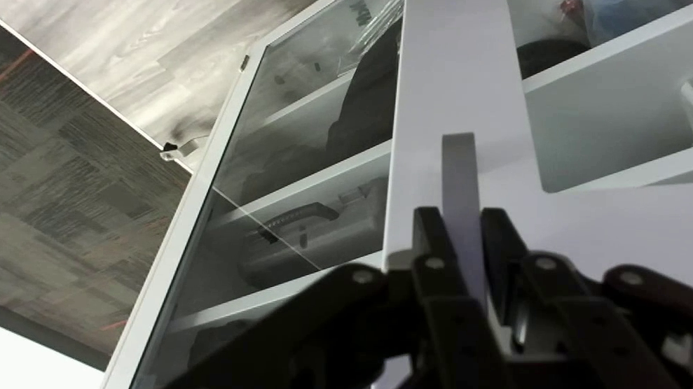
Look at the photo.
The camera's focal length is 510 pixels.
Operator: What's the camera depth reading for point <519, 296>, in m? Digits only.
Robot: 0.13
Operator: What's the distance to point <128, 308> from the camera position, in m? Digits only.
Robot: 2.89
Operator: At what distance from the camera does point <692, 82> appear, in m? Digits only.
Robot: 0.61
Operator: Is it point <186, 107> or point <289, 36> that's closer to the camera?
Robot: point <289, 36>
